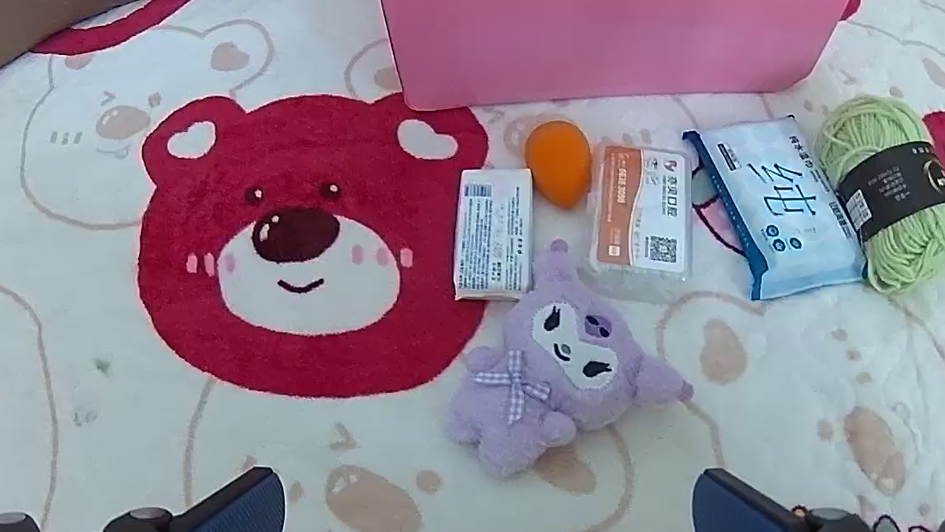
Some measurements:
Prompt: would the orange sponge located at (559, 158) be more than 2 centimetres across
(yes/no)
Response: Yes.

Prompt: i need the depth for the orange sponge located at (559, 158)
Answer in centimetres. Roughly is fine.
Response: 36 centimetres.

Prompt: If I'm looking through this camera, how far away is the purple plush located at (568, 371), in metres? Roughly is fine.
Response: 0.30 metres.

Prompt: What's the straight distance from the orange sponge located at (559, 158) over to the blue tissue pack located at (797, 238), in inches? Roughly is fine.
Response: 6 inches.

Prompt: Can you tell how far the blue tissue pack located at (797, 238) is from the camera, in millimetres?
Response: 337 millimetres.

